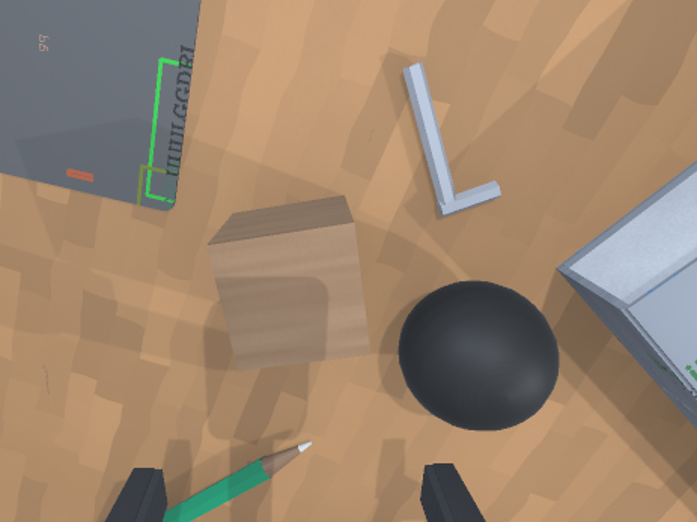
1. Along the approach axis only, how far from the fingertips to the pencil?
1.2 inches
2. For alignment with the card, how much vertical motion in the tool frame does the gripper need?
up by 4.2 inches
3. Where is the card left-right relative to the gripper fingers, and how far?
left by 2.0 inches
